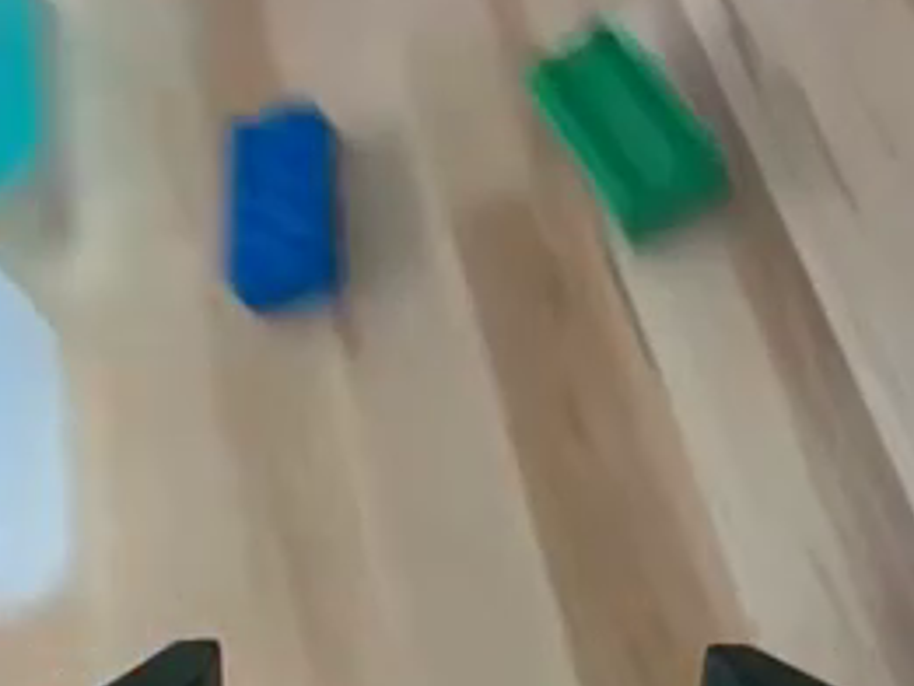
(1) Moving the green block at pixel 639,141 the least distance sideways to touch a side border, which border, right or left, would it touch? Format: JSON
Solution: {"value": "right"}
(2) Suppose a toss meant for the green block at pixel 639,141 hit the blue block at pixel 288,267 instead. Did it go wide to the right or left of the target, as seen by the camera? Format: JSON
Solution: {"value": "left"}
